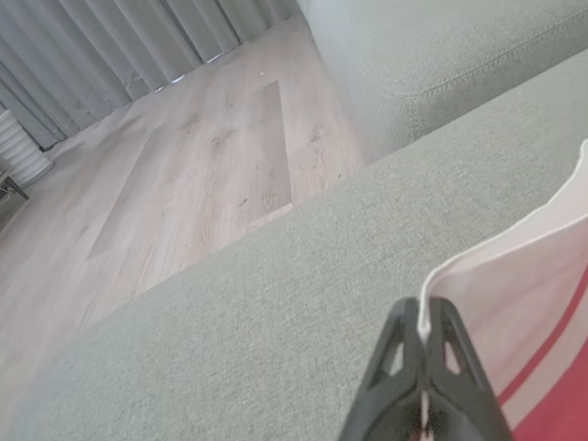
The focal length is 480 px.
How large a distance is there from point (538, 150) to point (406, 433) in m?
0.235

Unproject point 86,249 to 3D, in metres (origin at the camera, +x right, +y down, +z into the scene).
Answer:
(-0.675, 0.104, 1.818)

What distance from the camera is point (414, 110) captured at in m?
0.560

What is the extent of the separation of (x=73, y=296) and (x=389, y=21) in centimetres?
122.6

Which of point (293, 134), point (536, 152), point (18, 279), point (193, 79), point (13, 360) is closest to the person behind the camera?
point (536, 152)

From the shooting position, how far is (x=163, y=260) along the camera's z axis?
1.409 meters

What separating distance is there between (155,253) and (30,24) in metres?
2.771

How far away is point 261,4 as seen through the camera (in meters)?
3.568

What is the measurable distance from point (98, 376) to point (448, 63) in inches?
18.34

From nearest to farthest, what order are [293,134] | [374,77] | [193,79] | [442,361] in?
[442,361], [374,77], [293,134], [193,79]

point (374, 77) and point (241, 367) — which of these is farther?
point (374, 77)

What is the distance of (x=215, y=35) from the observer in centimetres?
365.7

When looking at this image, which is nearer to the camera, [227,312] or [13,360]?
[227,312]

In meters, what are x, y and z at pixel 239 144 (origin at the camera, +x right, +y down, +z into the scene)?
(-0.182, -0.270, 1.869)

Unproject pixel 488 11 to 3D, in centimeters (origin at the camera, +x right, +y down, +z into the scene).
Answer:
(23.5, -26.0, 57.3)

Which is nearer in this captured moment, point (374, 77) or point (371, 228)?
point (371, 228)

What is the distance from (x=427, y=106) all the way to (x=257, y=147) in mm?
1250

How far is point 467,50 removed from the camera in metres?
0.543

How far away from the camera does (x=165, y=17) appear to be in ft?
11.770

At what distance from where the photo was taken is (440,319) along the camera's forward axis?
90 millimetres

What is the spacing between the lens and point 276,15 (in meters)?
3.605

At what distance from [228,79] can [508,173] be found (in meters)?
2.774

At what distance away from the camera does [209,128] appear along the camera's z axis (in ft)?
7.404
